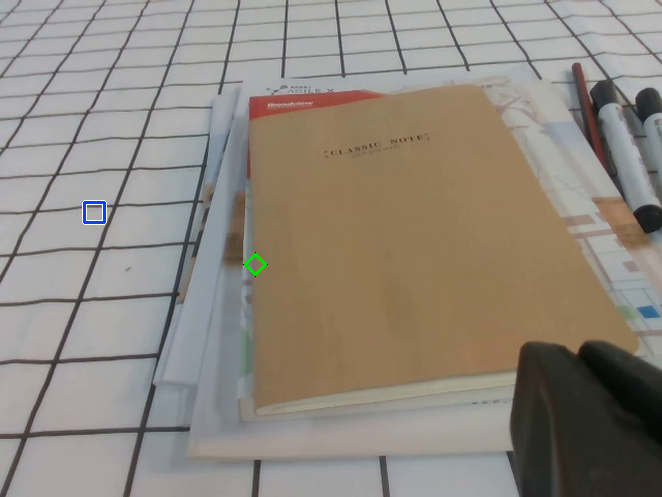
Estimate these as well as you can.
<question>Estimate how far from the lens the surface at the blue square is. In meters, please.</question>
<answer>Roughly 0.373 m.</answer>
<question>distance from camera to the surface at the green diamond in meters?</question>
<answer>Maybe 0.283 m.</answer>
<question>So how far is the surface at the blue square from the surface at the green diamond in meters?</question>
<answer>That's roughly 0.141 m.</answer>
